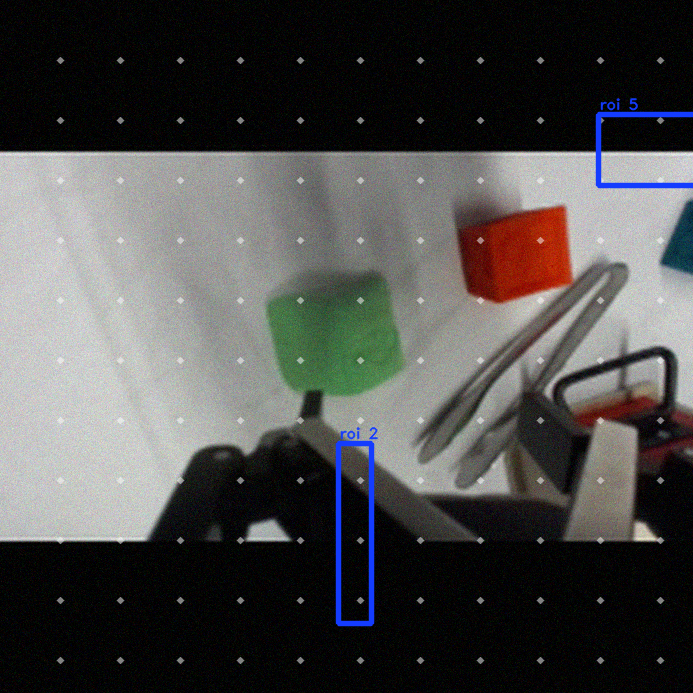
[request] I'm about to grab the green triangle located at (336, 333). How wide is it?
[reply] roughly 3.7 inches
